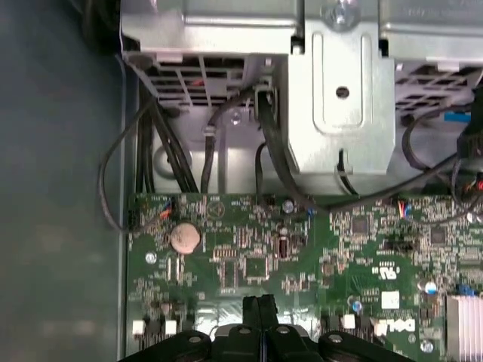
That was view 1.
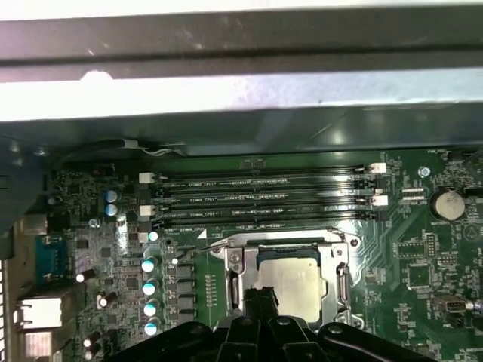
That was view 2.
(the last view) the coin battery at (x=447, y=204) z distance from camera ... 20 cm
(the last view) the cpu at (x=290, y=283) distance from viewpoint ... 20 cm
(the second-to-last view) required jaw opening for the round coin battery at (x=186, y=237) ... 2 cm
